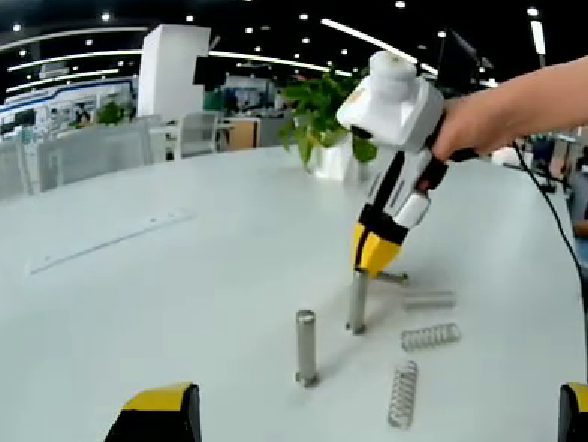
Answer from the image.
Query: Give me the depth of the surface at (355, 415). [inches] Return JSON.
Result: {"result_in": 6.7}
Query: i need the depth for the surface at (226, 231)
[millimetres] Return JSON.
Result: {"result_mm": 458}
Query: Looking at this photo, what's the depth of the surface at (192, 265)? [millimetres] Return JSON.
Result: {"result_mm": 360}
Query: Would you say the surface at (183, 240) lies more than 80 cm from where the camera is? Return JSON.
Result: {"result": false}
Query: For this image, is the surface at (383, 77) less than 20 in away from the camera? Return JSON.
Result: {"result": true}
